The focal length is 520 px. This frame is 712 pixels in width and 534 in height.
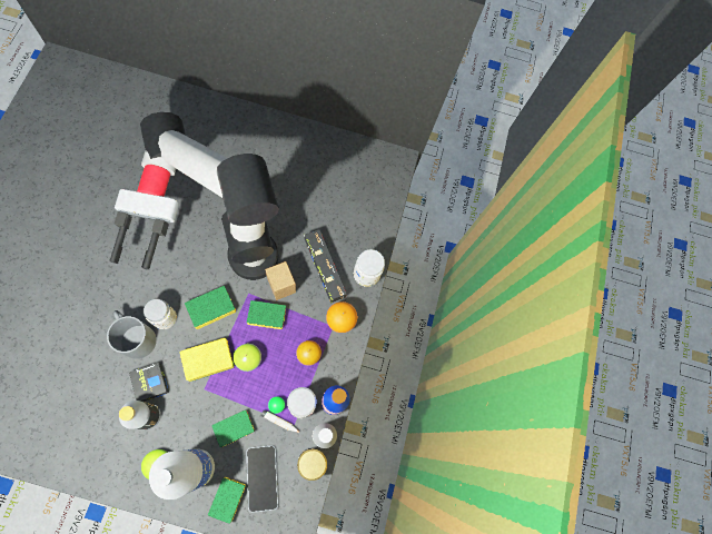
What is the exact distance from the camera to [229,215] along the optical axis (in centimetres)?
100.7

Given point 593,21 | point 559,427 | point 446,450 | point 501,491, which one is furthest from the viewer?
point 593,21

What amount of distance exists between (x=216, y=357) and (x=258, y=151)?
604mm

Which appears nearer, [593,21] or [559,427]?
[559,427]

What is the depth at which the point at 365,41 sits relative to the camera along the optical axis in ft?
3.975

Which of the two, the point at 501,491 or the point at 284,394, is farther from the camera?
the point at 284,394

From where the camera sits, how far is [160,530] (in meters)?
1.854

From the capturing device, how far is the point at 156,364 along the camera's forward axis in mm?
1281

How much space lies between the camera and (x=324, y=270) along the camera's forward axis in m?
1.385

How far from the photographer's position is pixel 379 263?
1.333 m

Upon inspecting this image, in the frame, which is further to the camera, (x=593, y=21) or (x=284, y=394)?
(x=593, y=21)

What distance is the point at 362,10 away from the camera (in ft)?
3.705

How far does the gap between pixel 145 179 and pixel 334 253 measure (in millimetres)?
512

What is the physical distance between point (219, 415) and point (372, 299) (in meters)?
0.485

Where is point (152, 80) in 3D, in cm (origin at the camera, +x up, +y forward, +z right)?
(55.3, 155.7, -60.3)

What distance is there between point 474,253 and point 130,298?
1081 mm

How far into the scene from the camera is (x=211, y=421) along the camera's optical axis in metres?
1.280

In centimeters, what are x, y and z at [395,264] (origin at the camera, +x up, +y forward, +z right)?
(1.2, 224.5, 16.9)

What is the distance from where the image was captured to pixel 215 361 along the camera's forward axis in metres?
1.288

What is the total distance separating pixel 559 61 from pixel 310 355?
1.493 meters

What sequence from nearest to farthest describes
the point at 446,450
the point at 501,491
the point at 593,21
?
the point at 501,491 → the point at 446,450 → the point at 593,21

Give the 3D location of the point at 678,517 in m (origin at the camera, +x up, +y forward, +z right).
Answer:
(-0.973, 2.034, 1.249)

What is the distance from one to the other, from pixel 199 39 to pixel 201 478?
1073mm
